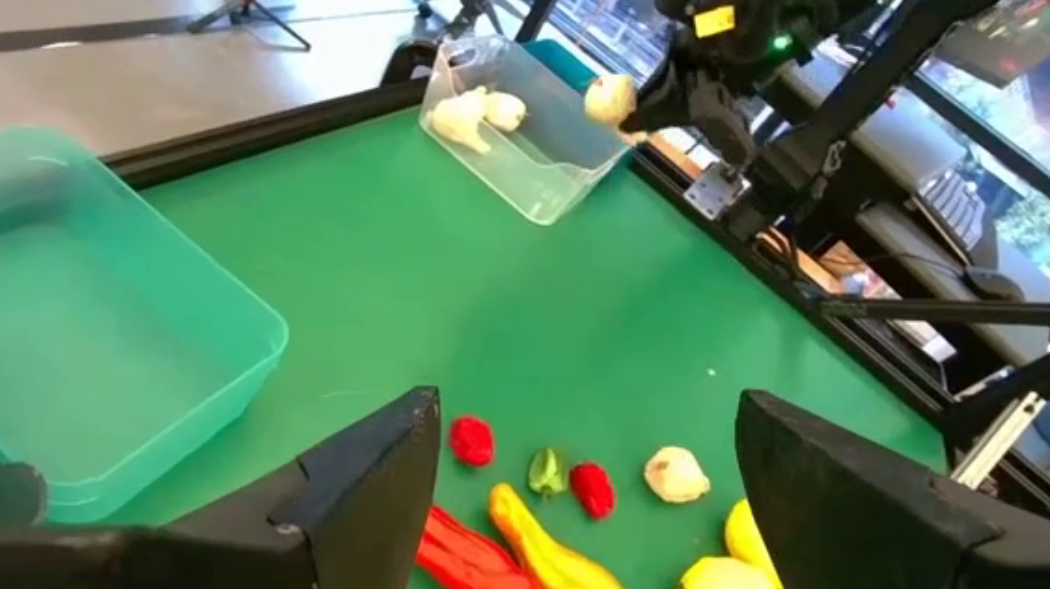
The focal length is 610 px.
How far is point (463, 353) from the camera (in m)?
0.455
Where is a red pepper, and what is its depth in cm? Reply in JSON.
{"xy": [472, 567], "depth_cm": 32.3}
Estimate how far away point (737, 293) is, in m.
0.722
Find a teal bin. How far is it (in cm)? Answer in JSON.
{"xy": [99, 345], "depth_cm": 32.8}
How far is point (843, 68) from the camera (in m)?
1.056
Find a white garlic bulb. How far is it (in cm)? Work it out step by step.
Location: (610, 99)
Edges: (584, 99), (635, 99)
Apparent size = 635 − 584 = 51 px
True size ≈ 4.2 cm
Distance from the camera = focal length × true size / apparent size = 610 × 4.2 / 51 = 50.2 cm
